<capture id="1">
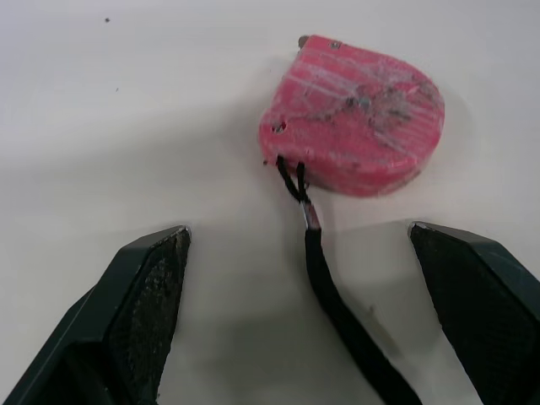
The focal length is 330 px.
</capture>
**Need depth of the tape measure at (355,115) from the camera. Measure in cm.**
10.3 cm.

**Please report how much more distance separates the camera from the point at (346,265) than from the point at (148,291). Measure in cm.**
2.7 cm.

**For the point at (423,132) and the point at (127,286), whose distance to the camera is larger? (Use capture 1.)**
The point at (423,132).

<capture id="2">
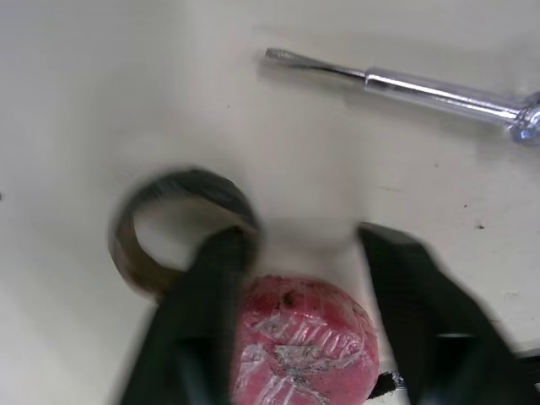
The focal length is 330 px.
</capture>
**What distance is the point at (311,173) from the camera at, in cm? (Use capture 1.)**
10.4 cm.

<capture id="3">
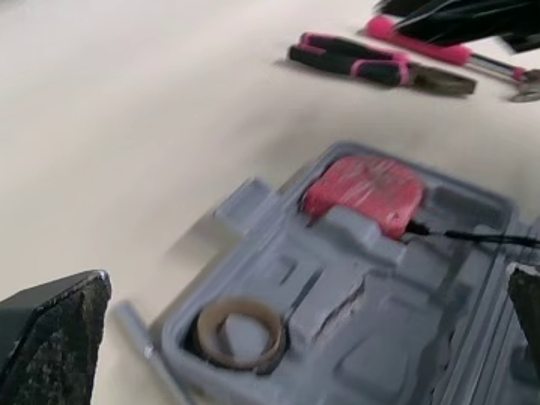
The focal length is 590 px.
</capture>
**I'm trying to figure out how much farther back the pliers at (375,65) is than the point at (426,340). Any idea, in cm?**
21.0 cm.

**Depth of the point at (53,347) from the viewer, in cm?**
7.6 cm.

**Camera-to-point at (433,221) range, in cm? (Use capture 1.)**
10.5 cm.

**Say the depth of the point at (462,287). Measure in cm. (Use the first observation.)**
7.5 cm.

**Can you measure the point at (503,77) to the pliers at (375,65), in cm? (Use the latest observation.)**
11.8 cm.

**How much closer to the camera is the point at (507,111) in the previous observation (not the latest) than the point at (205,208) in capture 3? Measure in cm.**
25.1 cm.

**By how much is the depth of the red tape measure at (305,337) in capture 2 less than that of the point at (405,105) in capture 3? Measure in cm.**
35.9 cm.

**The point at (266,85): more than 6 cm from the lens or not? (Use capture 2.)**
Yes.

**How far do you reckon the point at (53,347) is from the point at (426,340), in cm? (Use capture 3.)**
21.1 cm.

